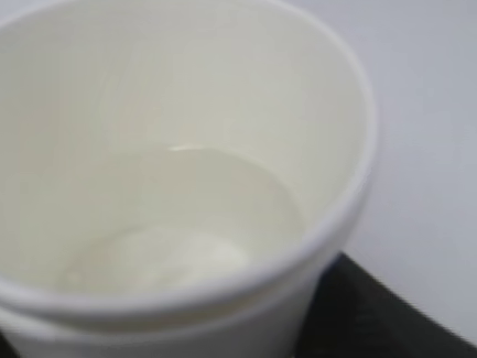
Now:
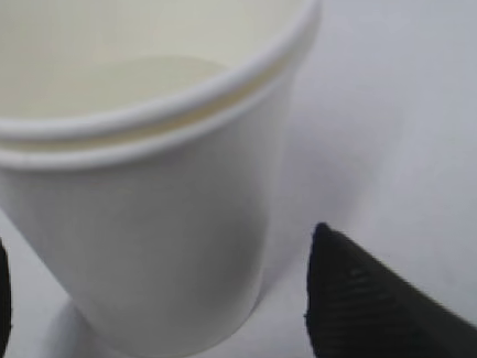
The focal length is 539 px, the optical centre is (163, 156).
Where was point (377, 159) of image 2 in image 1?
hidden
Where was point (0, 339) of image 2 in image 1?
on the gripper
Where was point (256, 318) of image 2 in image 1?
out of view
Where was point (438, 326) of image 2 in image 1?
on the gripper
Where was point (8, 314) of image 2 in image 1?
on the gripper
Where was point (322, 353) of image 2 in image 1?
on the gripper
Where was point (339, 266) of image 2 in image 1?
on the gripper
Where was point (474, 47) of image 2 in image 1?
out of view
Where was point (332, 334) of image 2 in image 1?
on the gripper
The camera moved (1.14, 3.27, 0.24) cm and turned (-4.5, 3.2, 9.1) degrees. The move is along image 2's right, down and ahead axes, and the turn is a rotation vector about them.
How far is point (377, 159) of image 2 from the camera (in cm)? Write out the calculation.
Same point in image 1: hidden, so can't triangulate
Depth ~ 17.0 cm
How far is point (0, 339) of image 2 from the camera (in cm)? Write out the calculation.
Same point in image 1: it moves with the camera, so can't triangulate
Depth ~ 11.4 cm
